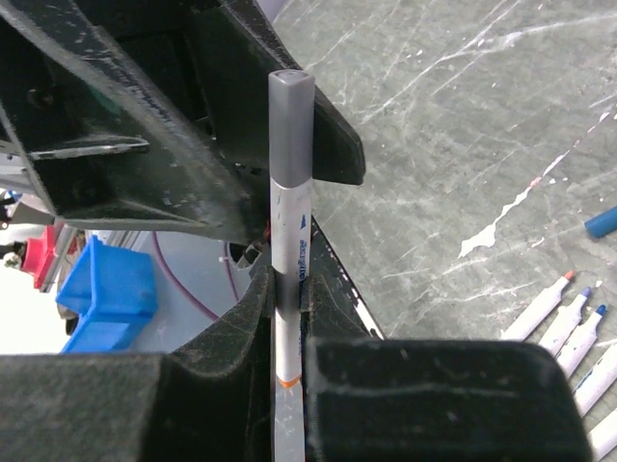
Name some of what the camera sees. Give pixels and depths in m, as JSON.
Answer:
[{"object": "pen", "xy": [290, 231], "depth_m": 0.128}, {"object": "worktop", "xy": [495, 115], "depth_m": 0.356}]

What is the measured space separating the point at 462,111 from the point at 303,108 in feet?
1.030

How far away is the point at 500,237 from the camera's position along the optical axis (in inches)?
13.04

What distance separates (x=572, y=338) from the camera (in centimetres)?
27.7

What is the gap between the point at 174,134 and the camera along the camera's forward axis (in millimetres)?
102

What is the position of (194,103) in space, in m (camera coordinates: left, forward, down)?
(0.044, 0.162, -0.049)

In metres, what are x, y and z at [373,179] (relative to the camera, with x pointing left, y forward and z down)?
(-0.069, 0.441, -0.054)

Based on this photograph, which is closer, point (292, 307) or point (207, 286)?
point (292, 307)

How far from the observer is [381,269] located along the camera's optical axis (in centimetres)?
41.1

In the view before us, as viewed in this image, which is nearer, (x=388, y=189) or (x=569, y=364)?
(x=569, y=364)

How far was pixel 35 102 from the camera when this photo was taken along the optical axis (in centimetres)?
12.3

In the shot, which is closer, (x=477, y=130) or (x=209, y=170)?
(x=209, y=170)

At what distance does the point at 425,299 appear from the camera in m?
0.368

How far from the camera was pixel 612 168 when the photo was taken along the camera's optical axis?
0.932 ft

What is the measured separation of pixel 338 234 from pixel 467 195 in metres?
0.149

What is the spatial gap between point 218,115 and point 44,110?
0.055 m

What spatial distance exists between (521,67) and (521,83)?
0.047ft

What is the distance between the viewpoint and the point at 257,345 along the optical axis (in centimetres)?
8.5
